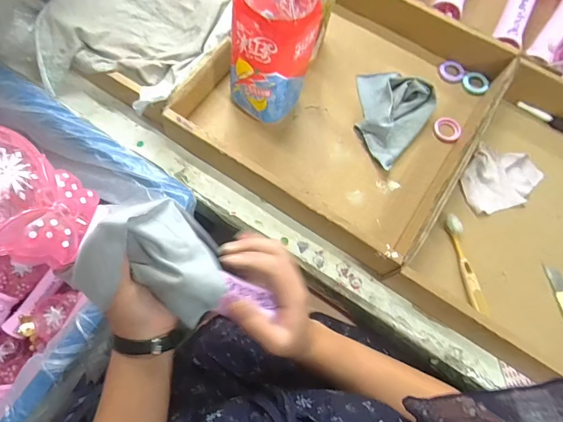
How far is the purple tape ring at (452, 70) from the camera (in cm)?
56.8
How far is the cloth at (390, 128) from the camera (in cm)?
52.1
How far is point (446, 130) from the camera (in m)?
0.529
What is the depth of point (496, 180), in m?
0.491
